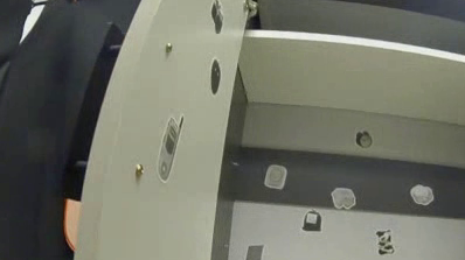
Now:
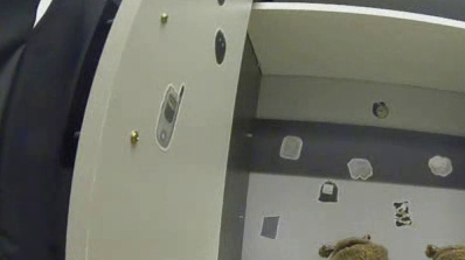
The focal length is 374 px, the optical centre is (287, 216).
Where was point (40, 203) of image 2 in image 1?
[19, 225]
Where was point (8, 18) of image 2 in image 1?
out of view
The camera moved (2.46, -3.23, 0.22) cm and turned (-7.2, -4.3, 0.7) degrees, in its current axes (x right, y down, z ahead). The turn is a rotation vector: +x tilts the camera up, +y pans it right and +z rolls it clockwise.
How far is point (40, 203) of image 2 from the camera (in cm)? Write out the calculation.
Match in image 1: (19, 225)
Lens distortion: too large to triangulate
Depth by eye: about 100.1 cm
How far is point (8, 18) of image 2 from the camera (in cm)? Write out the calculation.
Match in image 1: out of view, so can't triangulate
Depth by eye: about 83.5 cm
